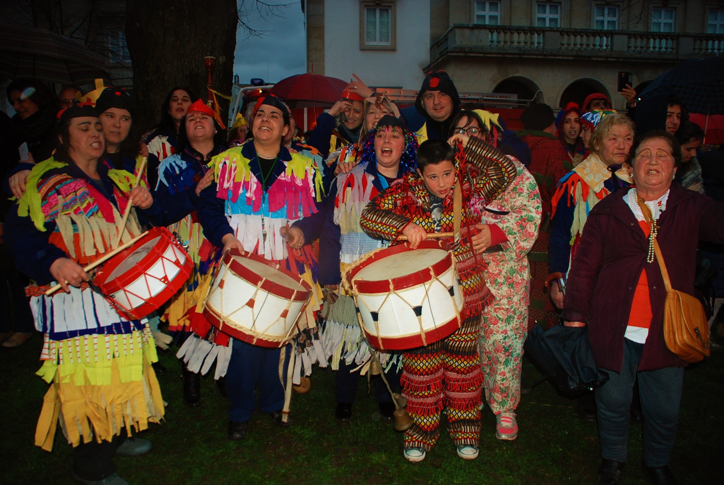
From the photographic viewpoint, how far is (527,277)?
3.05 meters

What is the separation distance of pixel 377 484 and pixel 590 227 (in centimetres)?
188

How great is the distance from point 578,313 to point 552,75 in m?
19.4

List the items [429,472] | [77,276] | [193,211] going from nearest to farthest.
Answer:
[77,276]
[429,472]
[193,211]

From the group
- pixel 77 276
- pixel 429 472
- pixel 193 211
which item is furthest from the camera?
pixel 193 211

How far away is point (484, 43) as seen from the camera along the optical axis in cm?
1842

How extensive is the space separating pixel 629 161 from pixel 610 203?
294 mm

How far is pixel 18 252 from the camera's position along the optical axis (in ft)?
7.54

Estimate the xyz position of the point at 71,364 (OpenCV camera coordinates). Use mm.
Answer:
(-1506, 633, 2469)

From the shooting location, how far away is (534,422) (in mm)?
3352

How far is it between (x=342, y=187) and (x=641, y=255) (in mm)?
1792

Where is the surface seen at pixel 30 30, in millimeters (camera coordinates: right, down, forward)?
(-4087, -2607, 5867)

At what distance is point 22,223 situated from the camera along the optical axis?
93.0 inches

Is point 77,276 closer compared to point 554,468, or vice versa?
point 77,276

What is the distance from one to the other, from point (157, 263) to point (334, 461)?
1.60 metres

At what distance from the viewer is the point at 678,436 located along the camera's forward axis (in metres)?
3.15

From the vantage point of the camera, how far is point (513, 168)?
8.89 feet

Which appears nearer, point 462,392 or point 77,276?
point 77,276

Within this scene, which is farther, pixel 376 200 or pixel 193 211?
pixel 193 211

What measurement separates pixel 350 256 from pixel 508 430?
152cm

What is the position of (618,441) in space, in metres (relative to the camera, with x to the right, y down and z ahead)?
(1.40, 1.08, 2.59)

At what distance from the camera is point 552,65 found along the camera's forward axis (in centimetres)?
1928

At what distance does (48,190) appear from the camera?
2414 millimetres
